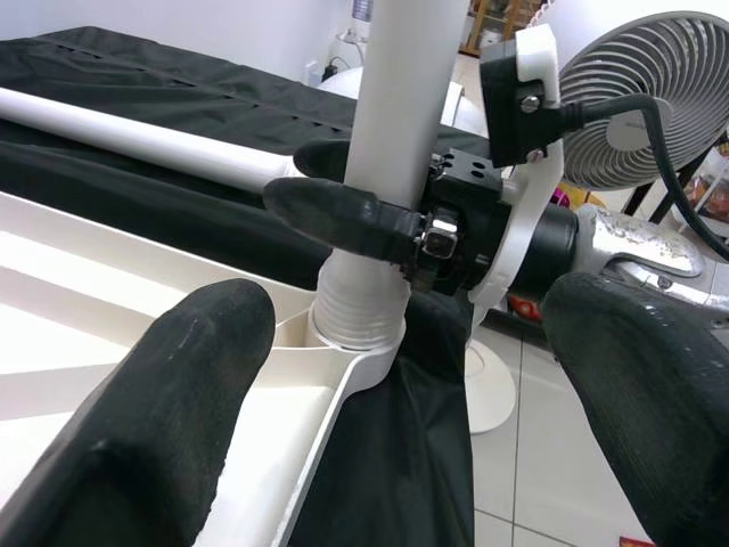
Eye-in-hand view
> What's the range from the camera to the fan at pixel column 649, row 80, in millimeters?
About 481 millimeters.
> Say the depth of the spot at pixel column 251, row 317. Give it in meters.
It's about 0.089 meters away.
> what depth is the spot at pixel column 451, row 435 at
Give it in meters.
Maybe 0.280 meters.
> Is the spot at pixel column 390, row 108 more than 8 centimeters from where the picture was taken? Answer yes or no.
yes
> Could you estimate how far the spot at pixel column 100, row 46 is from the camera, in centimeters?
About 67.4 centimeters from the camera.
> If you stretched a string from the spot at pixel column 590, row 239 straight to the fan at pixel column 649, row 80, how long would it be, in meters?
roughly 0.397 meters
